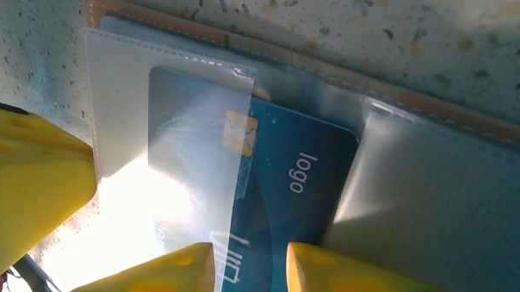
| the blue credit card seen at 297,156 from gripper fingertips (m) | 0.034 |
